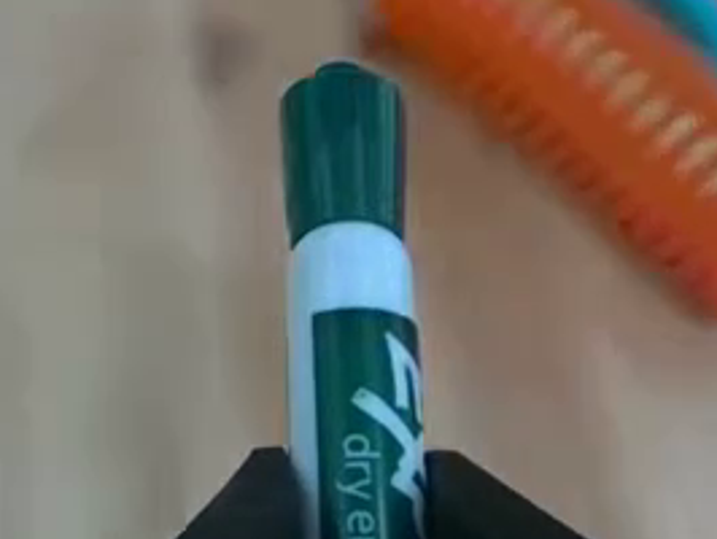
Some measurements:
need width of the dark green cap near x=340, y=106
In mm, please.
16
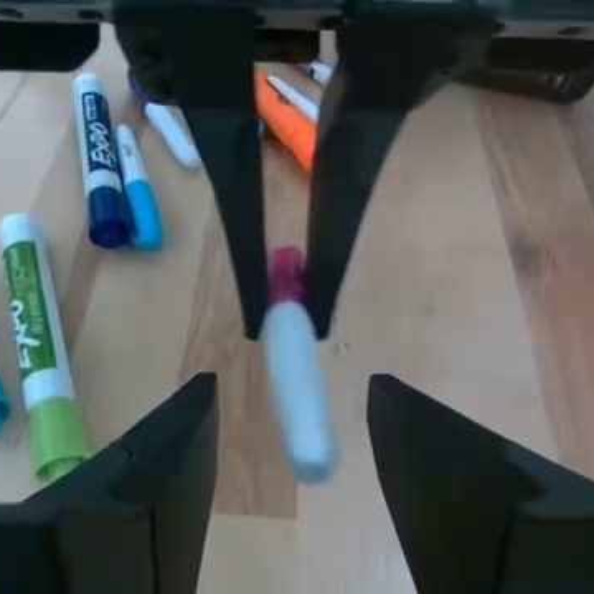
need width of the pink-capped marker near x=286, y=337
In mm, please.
11
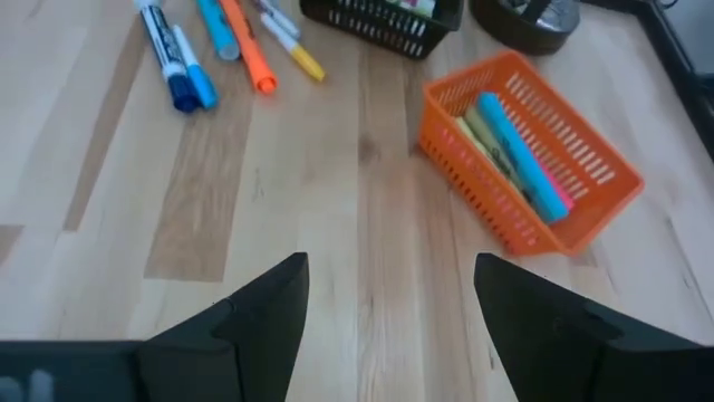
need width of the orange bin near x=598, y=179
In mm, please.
151
